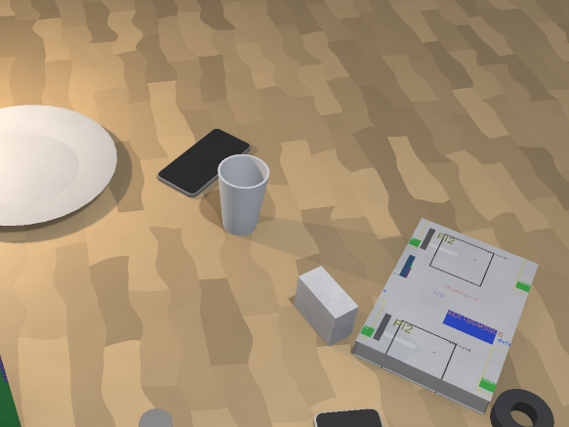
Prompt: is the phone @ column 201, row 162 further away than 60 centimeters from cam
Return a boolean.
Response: True

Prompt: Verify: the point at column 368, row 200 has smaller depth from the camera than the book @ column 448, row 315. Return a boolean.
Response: False

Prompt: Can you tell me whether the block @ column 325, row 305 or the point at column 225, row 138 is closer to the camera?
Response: block @ column 325, row 305

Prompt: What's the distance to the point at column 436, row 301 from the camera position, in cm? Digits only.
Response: 97.3

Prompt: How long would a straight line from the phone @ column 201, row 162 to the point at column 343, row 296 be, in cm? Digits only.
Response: 34.9

